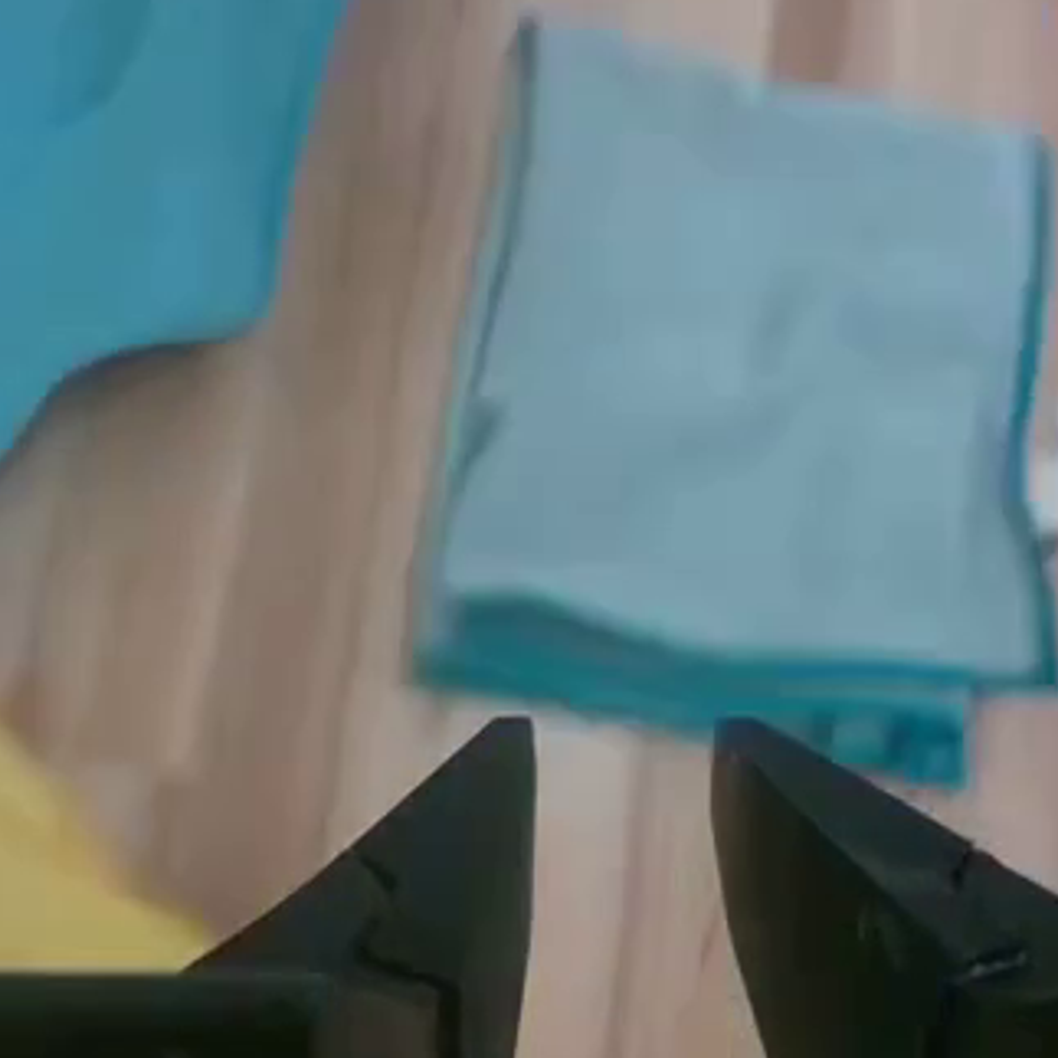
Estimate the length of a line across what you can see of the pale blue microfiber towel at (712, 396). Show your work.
Real size ≈ 17.6 cm
Edges: (459, 350), (1023, 454)
Apparent size = √((1023 − 459)² + (454 − 350)²) = 574 px
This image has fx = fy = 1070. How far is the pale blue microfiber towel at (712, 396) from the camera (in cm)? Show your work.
Distance = focal length × real size ÷ apparent size = 1070 × 17.6 ÷ 574 = 32.8 cm
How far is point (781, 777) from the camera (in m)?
0.089
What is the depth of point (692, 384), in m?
0.306
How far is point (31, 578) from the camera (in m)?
0.258
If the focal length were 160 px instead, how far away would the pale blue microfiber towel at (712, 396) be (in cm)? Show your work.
Distance = focal length × real size ÷ apparent size = 160 × 17.6 ÷ 574 = 4.9 cm
